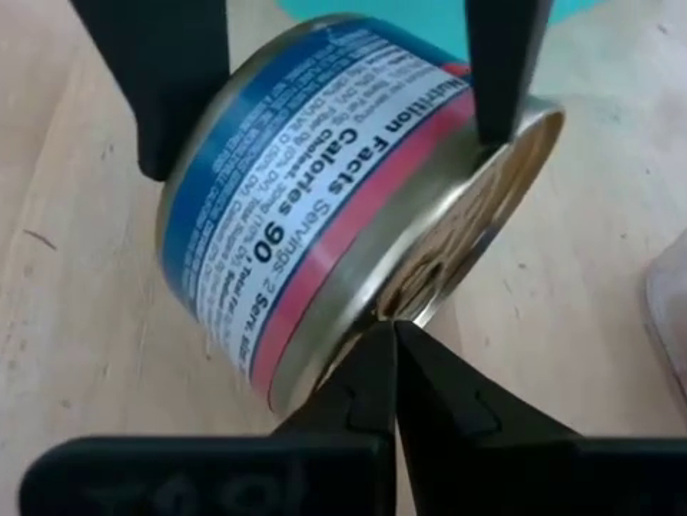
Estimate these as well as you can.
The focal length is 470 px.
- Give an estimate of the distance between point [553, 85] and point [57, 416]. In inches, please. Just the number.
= 9
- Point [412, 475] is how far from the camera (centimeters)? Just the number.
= 8
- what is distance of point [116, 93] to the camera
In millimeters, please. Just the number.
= 182
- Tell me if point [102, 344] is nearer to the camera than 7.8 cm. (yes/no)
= No.
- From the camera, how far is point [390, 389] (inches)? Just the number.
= 3
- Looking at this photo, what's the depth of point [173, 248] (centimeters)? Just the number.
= 9
